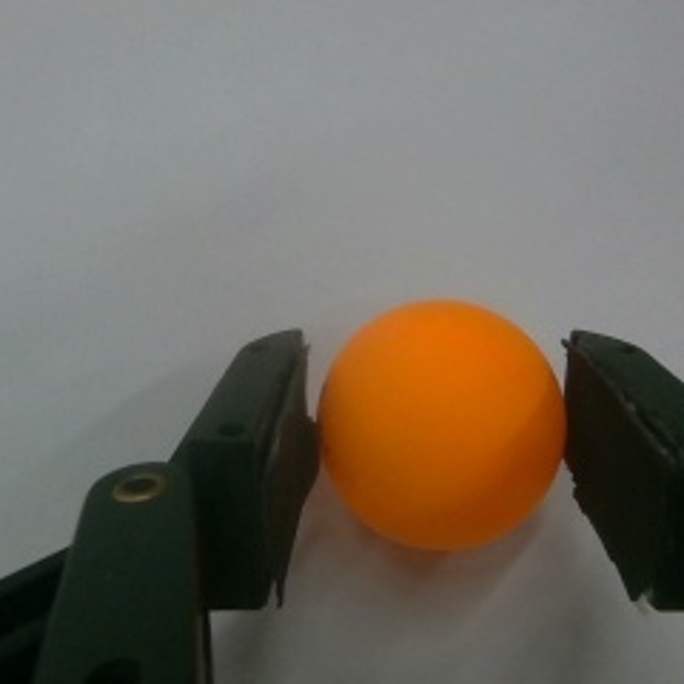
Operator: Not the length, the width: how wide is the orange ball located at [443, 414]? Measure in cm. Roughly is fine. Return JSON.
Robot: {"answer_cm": 3}
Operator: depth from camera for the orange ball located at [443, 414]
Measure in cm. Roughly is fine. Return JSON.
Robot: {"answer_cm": 8}
